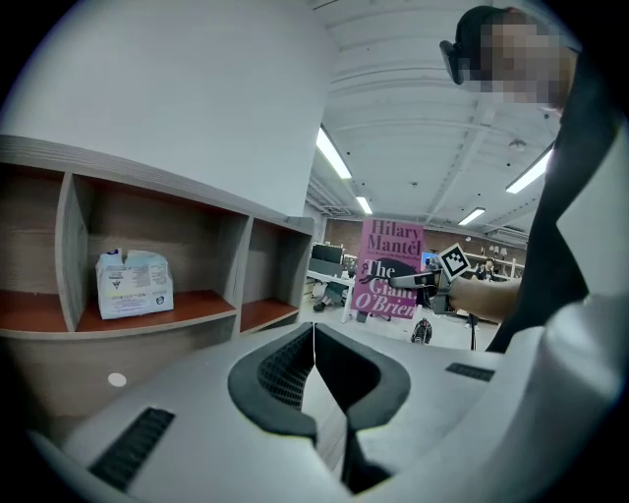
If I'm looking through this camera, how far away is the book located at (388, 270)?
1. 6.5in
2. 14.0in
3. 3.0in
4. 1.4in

2.

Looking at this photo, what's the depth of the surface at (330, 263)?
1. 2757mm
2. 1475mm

1.

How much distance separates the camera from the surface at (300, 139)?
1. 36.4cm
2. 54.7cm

2.

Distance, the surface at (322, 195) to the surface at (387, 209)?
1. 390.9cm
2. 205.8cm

2.

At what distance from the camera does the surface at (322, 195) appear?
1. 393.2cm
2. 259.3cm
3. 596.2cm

1.

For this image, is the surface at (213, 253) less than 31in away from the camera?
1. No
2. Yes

2.

